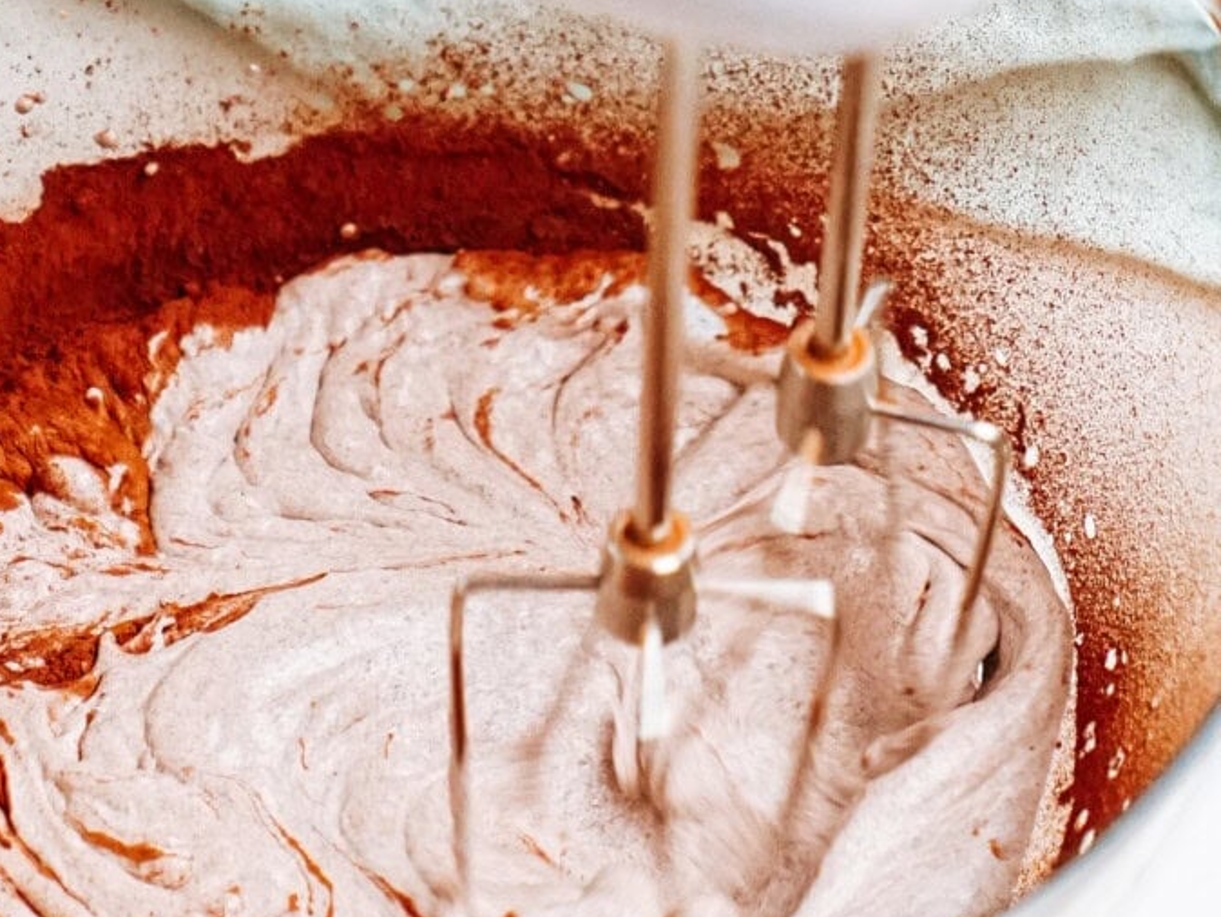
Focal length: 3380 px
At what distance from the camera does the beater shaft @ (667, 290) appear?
about 44.8 centimeters
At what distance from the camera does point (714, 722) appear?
about 65.4 centimeters
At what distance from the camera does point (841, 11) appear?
about 37.8 centimeters
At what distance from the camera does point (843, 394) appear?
about 55.3 centimeters
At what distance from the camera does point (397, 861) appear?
about 62.0 centimeters
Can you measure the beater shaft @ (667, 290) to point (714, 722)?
about 22.0 centimeters
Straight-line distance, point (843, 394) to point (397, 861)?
about 13.2 centimeters
